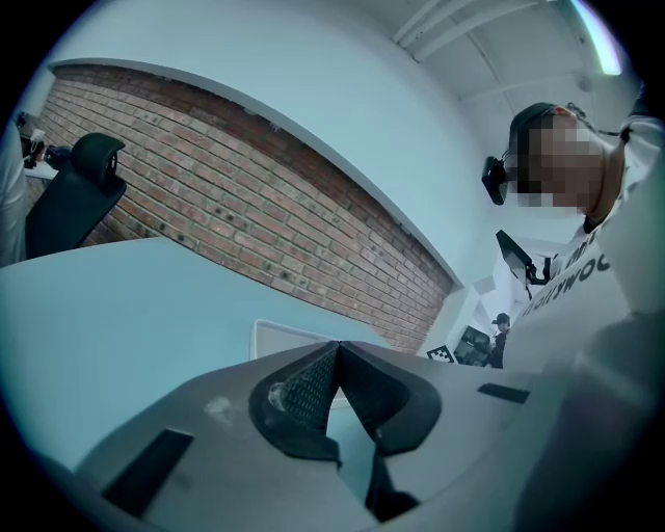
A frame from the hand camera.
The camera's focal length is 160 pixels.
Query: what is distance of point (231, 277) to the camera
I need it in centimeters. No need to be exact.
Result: 56 cm
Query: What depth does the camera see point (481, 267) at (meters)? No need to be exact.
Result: 1.21 m
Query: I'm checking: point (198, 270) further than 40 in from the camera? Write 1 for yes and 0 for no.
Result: 0
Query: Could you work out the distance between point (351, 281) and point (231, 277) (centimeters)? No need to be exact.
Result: 62 cm
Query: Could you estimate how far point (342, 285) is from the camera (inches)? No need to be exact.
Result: 35 in
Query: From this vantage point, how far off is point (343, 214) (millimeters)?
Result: 802 mm
